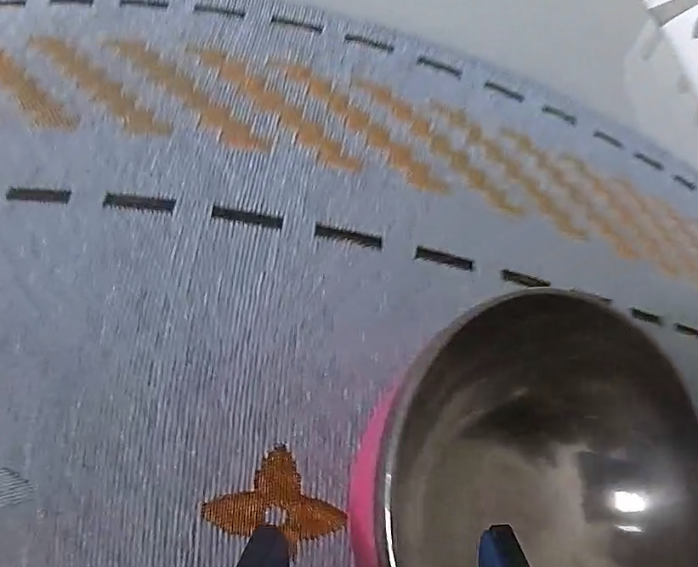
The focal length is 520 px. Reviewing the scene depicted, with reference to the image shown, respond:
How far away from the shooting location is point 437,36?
281 mm

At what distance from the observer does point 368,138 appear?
22.3 centimetres

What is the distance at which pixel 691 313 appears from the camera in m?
0.255

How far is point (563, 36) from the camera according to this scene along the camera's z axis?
0.346 m

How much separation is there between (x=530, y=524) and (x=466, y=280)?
0.320ft

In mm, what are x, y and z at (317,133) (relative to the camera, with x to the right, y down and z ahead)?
(-14, -64, 215)

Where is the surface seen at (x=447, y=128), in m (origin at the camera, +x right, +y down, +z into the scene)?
(0.046, -0.077, 0.244)

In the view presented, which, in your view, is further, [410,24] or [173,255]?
[410,24]

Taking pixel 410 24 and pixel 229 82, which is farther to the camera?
pixel 410 24

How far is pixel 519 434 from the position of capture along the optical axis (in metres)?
0.162

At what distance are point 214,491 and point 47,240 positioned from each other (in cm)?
10.3

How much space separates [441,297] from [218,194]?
92mm

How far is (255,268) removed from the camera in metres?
0.179

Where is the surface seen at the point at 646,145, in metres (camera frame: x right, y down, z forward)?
(0.202, -0.108, 0.316)

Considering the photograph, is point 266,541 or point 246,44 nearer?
point 266,541

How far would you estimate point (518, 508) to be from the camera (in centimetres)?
15.8

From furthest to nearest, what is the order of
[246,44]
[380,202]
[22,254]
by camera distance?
1. [246,44]
2. [380,202]
3. [22,254]

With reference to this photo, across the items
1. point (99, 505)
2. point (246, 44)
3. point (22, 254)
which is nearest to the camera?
point (99, 505)

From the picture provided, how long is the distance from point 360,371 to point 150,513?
0.083 m

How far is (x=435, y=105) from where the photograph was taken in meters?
0.249

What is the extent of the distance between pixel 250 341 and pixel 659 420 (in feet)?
0.455

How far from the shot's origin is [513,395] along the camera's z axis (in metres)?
0.158

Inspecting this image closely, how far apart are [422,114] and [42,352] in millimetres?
192
